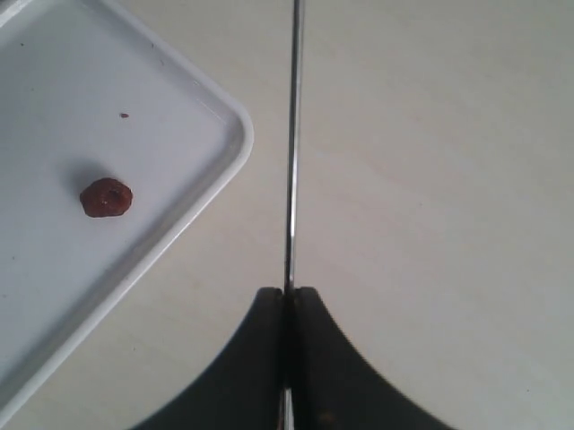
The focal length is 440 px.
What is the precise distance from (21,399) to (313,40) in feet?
0.935

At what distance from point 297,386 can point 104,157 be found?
0.233 meters

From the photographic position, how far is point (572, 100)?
30.8 cm

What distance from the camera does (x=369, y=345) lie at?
26.7cm

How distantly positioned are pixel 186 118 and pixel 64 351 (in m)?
0.157

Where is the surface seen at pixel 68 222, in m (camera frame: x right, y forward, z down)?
(-0.133, 0.274, 0.015)

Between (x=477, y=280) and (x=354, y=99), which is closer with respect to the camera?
(x=477, y=280)

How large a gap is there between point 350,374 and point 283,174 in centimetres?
21.6

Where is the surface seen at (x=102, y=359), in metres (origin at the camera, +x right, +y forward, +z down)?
(-0.106, 0.258, 0.094)

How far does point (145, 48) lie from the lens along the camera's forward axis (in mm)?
300

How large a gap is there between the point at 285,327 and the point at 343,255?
179 mm

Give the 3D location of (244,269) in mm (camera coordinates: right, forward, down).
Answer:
(-25, 273, 44)

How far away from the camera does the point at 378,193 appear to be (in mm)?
288

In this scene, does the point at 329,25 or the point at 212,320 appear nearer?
the point at 212,320

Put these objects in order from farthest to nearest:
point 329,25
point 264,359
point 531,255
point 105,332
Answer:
point 329,25
point 531,255
point 105,332
point 264,359

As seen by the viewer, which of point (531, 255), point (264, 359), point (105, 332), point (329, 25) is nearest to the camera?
point (264, 359)

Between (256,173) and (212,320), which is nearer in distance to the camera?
(212,320)

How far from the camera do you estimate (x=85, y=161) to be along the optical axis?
0.926 feet

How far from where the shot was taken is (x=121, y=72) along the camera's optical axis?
0.972 ft

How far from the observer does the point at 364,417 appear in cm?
6.3

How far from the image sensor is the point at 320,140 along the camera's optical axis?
294mm

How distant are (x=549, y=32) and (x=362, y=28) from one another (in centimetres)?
13.4

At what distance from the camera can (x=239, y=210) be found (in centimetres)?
28.1
